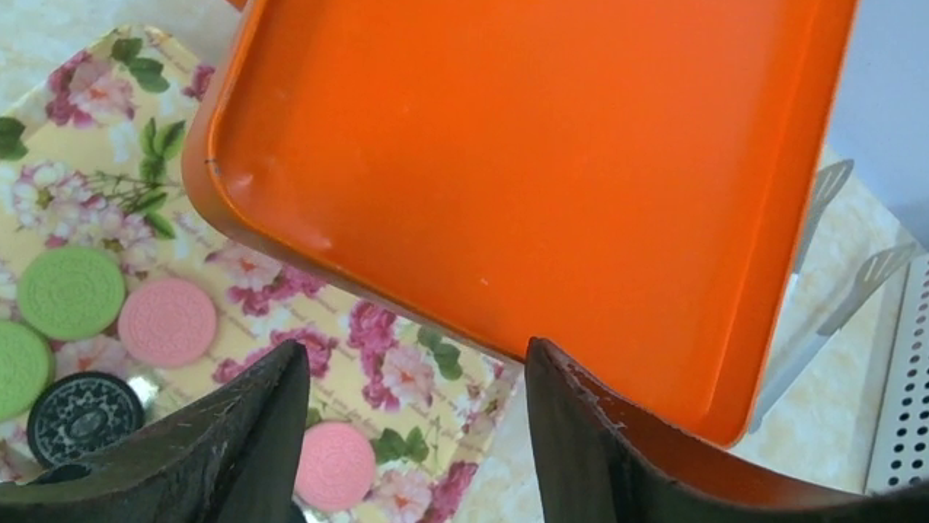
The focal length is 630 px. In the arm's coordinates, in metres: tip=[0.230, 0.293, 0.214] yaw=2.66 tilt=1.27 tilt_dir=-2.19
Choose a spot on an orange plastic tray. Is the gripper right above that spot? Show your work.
Orange plastic tray: pixel (508, 130)
Where the gripper would land: (258, 434)
Offset right in the image ≈ 0.033 m
Offset up in the image ≈ 0.073 m
Image right, in the arm's axes = (cos(yaw), sin(yaw)) = (cos(2.66), sin(2.66)) = (-0.886, 0.463)
Image up, in the arm's axes = (-sin(yaw), cos(yaw)) = (-0.463, -0.886)
Move = offset right × image right + offset up × image up = 0.033 × (-0.886, 0.463) + 0.073 × (-0.463, -0.886) = (-0.063, -0.049) m
Target = tip + move = (0.230, 0.293) + (-0.063, -0.049) = (0.167, 0.244) m
Length of the move = √((-0.063)² + (-0.049)²) = 0.080 m
Lined up (within 0.02 m)? 0.080 ≥ 0.02, so no
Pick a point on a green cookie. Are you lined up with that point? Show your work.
Green cookie: pixel (72, 286)
Where the gripper would land: (258, 434)
Offset right in the image ≈ -0.094 m
Offset up in the image ≈ 0.060 m
Image right, in the arm's axes = (cos(yaw), sin(yaw)) = (cos(2.66), sin(2.66)) = (-0.886, 0.463)
Image up, in the arm's axes = (-sin(yaw), cos(yaw)) = (-0.463, -0.886)
Move = offset right × image right + offset up × image up = -0.094 × (-0.886, 0.463) + 0.060 × (-0.463, -0.886) = (0.056, -0.097) m
Target = tip + move = (0.230, 0.293) + (0.056, -0.097) = (0.286, 0.196) m
Length of the move = √(0.056² + (-0.097)²) = 0.112 m
Lined up (within 0.02 m)? 0.112 ≥ 0.02, so no
